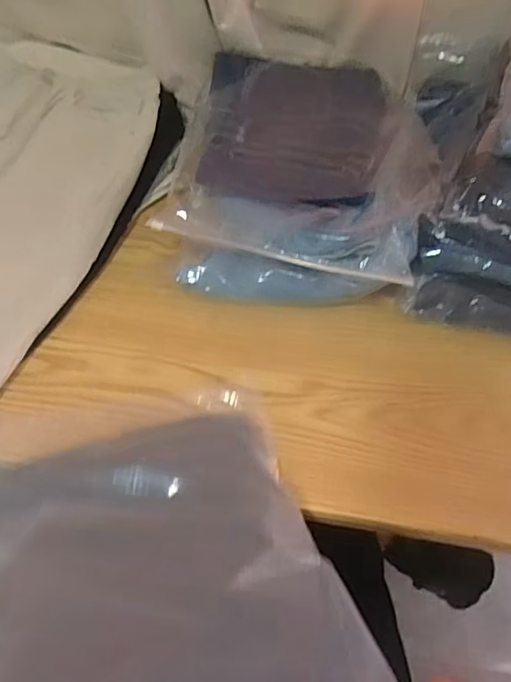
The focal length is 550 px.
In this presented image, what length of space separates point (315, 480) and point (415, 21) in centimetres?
58.2

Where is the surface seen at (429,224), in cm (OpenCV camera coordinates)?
(18.3, -12.3, 57.7)

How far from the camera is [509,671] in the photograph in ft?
3.635

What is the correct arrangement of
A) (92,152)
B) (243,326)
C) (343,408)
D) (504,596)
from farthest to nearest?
1. (504,596)
2. (92,152)
3. (243,326)
4. (343,408)

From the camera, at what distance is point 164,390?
524 millimetres

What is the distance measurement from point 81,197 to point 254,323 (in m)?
0.267

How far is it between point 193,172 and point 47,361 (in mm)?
247

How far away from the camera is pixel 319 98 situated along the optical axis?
678 millimetres

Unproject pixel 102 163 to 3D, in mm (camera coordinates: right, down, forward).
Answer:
(-193, -224, 690)

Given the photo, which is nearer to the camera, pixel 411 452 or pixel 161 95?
pixel 411 452

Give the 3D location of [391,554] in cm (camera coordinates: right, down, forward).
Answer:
(15.5, 24.3, 62.5)

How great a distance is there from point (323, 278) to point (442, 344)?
5.49 inches

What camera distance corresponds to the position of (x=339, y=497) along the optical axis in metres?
0.470

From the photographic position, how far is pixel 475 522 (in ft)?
1.510

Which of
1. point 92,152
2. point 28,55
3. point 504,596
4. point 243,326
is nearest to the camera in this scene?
point 243,326

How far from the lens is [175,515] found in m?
0.364

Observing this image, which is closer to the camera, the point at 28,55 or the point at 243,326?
the point at 243,326

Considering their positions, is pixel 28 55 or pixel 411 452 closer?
pixel 411 452

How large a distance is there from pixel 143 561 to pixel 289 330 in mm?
293

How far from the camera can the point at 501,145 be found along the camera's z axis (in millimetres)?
519

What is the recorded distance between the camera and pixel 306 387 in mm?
532

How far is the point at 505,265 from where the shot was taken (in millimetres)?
566

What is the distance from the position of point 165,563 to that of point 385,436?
247 mm
